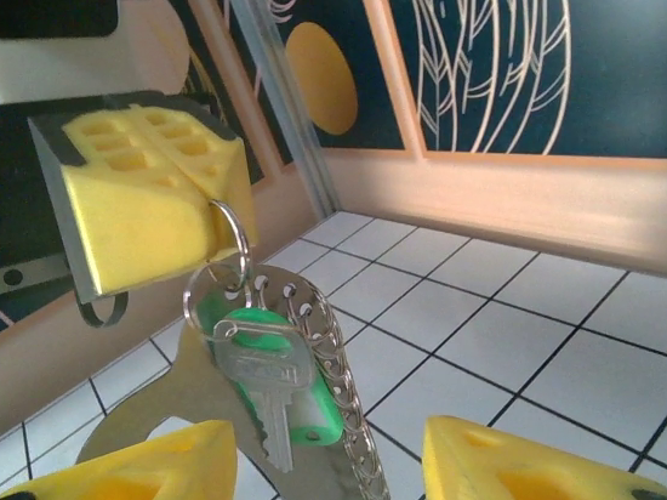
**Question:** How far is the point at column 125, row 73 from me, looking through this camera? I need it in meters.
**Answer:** About 0.181 m from the camera.

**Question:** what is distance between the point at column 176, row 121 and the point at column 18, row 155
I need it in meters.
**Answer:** The distance is about 0.054 m.

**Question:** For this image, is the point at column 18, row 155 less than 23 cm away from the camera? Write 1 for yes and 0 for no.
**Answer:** 1

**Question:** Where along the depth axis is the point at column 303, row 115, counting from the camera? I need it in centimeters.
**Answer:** Around 85.3 cm.

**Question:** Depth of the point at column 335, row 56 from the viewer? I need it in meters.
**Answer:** 0.721 m or so.

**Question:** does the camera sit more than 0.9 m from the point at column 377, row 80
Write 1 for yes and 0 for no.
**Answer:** 0

